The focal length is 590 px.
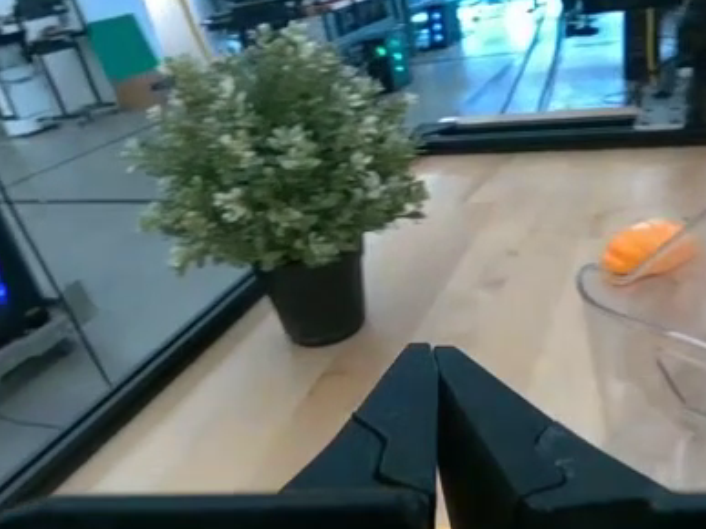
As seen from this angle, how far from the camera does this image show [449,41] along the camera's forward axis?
494.8 centimetres

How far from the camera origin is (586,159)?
67.3cm

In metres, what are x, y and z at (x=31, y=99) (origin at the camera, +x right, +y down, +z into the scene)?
(-2.570, -1.325, 4.871)

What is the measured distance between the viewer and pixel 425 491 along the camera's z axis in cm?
6.0

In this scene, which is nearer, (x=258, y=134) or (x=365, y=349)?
(x=258, y=134)

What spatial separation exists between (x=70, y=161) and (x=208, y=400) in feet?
16.18

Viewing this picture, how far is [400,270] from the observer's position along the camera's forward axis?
1.748 ft

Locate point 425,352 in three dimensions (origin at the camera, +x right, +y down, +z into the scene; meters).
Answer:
(0.013, 0.016, 0.103)

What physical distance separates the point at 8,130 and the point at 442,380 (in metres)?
5.57

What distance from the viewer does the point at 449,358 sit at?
100 mm

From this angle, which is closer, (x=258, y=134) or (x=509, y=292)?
(x=258, y=134)

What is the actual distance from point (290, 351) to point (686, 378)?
0.29 metres

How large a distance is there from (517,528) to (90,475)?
0.38 meters

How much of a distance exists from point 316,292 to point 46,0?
17.611 feet

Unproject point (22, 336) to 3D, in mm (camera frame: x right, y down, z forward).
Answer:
(-1276, 280, 2341)

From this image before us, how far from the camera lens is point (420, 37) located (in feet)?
16.10

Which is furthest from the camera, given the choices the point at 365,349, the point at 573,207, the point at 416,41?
the point at 416,41

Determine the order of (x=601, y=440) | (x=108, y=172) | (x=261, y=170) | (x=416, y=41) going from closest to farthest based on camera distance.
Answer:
(x=601, y=440) < (x=261, y=170) < (x=108, y=172) < (x=416, y=41)

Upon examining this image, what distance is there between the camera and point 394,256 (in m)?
0.56

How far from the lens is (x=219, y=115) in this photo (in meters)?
0.35

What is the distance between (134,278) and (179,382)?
2.57m

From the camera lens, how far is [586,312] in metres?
0.41

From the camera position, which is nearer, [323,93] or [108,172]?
[323,93]
